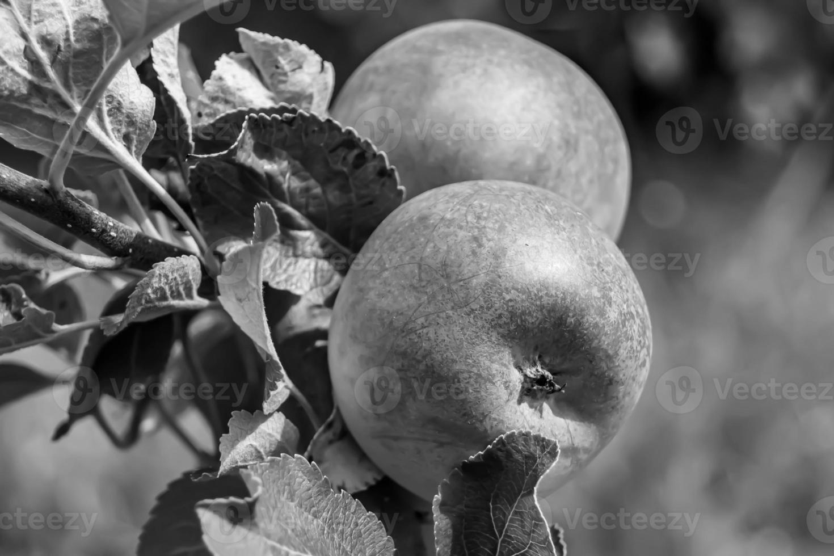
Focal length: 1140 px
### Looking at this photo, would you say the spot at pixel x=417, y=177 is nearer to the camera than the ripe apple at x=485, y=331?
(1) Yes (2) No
2

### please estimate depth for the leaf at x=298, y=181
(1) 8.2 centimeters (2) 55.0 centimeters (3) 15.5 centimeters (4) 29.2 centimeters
4

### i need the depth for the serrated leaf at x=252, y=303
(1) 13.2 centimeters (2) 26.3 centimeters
2

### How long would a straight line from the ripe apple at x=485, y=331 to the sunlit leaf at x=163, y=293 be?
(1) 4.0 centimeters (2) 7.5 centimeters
2

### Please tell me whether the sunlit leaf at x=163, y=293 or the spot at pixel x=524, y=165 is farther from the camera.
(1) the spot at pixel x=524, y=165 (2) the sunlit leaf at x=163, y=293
1

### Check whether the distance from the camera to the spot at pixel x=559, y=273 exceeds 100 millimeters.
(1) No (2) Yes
2

